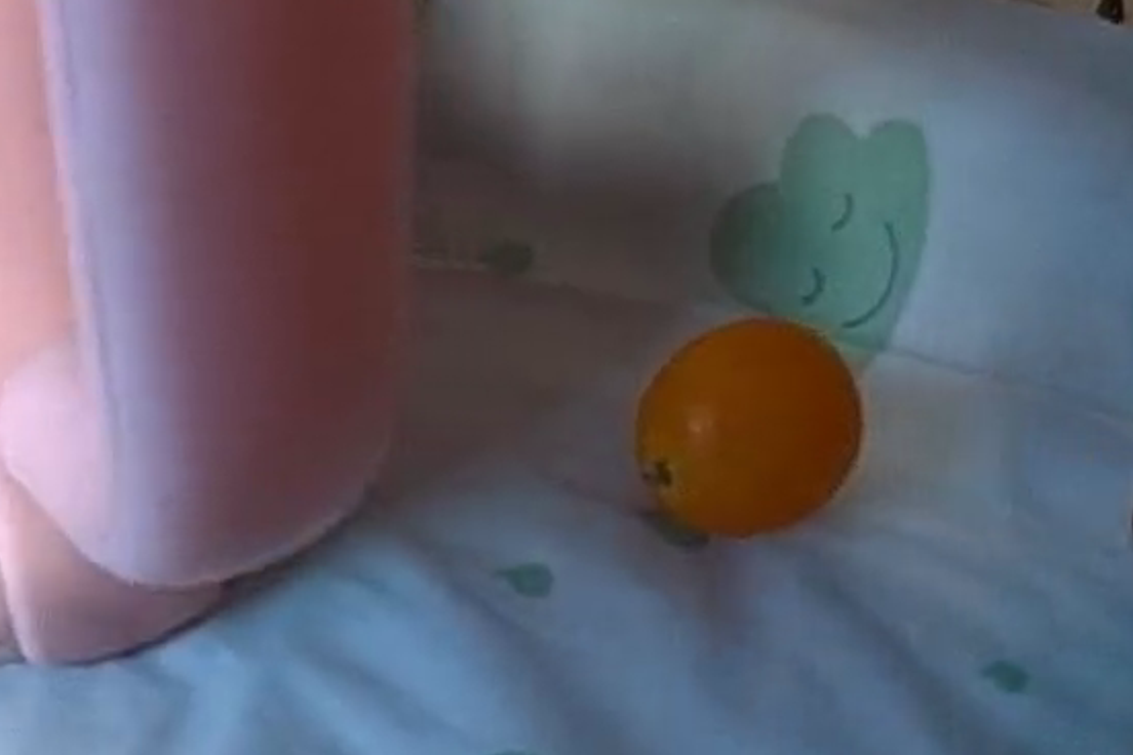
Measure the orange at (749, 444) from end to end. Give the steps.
Real size ≈ 3.7 cm
Opposite edges: (749, 316), (749, 538)
Size in the image = 538 - 316 = 222 px
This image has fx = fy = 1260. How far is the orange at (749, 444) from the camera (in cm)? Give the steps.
Depth = focal length * real size / size in the image = 1260 * 3.7 / 222 = 21.0 cm
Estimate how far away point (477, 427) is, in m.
0.231
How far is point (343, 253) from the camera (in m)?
0.098
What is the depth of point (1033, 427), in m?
0.235
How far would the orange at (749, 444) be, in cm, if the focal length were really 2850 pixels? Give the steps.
Depth = focal length * real size / size in the image = 2850 * 3.7 / 222 = 47.5 cm
